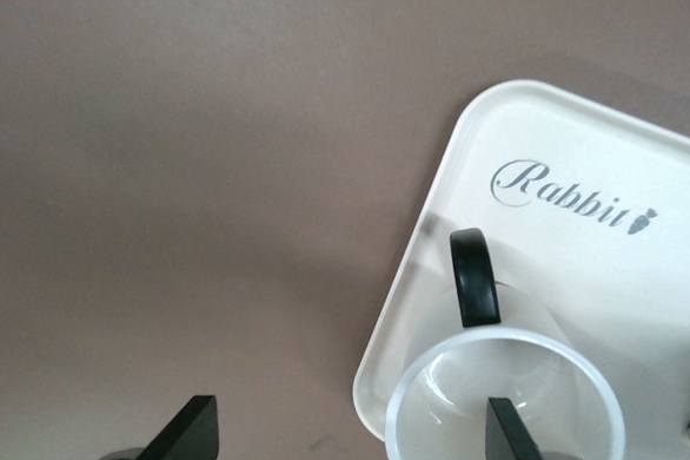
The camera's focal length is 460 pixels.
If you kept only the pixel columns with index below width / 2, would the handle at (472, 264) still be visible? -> No
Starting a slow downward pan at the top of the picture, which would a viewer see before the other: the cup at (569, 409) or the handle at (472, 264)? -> The handle
